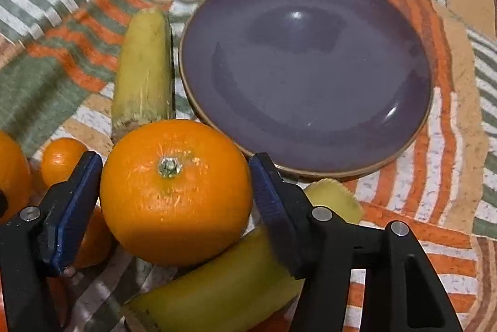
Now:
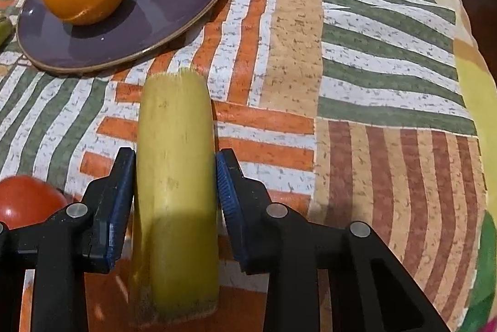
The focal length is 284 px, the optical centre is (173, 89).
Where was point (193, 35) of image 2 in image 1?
[405, 147]
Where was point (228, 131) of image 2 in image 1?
[429, 251]
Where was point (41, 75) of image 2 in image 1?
hidden
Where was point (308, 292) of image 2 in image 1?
on the gripper
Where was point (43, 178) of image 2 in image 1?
hidden
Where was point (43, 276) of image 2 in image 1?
on the gripper
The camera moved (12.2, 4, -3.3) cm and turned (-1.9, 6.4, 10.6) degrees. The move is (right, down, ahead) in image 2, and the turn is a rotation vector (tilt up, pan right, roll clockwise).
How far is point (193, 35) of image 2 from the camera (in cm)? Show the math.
In image 1: (405, 147)
Lens distortion: too large to triangulate
Depth by eye ≈ 18.1 cm
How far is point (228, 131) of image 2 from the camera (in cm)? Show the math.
In image 1: (429, 251)
Lens distortion: too large to triangulate
Depth by eye ≈ 14.1 cm
